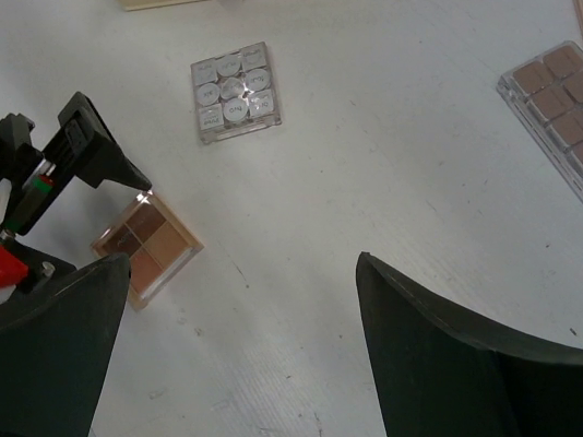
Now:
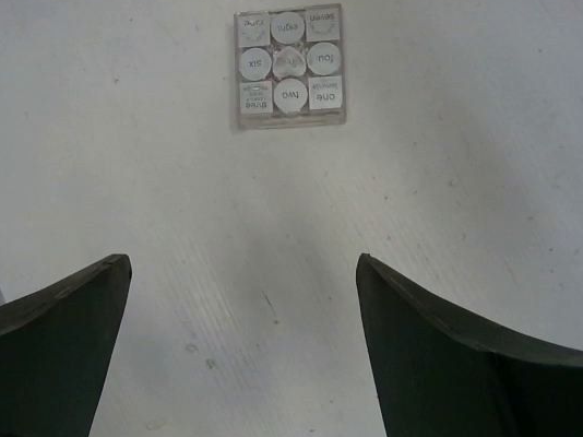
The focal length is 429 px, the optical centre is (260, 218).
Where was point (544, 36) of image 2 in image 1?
[421, 31]
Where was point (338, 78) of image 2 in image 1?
[269, 90]
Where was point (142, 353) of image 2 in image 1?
[142, 332]
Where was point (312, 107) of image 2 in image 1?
[252, 114]
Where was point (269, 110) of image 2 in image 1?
[221, 123]
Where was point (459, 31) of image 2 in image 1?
[356, 41]
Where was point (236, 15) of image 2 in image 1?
[192, 65]
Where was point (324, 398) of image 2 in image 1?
[296, 345]
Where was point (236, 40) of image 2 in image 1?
[193, 81]
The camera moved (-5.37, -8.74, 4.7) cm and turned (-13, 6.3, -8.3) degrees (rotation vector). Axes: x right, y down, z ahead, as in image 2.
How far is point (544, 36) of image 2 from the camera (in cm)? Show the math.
In image 1: (421, 31)
Lens distortion: small
Without the rotation = (421, 31) rotated by (13, -6.3, 8.3) degrees = (421, -63)
Disparity in x = 421 - 544 = -123 px
Pixels from centre = 421 - 260 = 161 px
Depth = (focal length · move right - pixels from centre · move ahead) / disparity = (429 · (-5.37) - 161 · 4.7) / (-123) = (-2303.73 - 756.7) / (-123) = -3060.43 / (-123) = 24.9 cm
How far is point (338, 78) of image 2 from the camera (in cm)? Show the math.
In image 1: (269, 90)
Lens distortion: small
Without the rotation = (269, 90) rotated by (13, -6.3, 8.3) degrees = (248, -26)
Disparity in y = -26 - 78 = -104 px
Pixels from centre = -26 - 218 = -244 px
Depth = (focal length · move down - pixels from centre · move ahead) / disparity = (429 · (-8.74) - (-244) · 4.7) / (-104) = (-3749.46 - (-1146.8)) / (-104) = -2602.66 / (-104) = 25.0 cm
